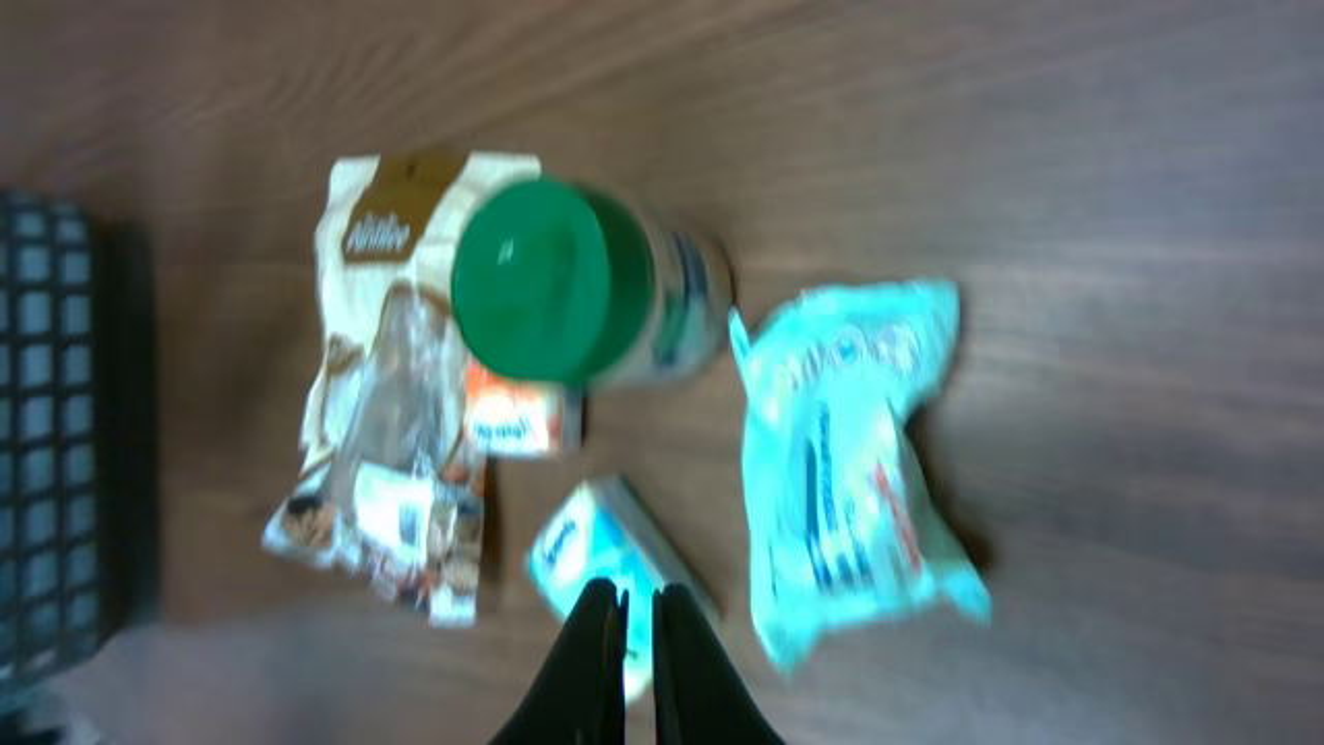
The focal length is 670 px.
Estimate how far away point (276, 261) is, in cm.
43.0
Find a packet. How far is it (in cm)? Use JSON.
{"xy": [857, 557], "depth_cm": 20.0}
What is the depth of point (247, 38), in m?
0.448
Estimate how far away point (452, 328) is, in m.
0.312
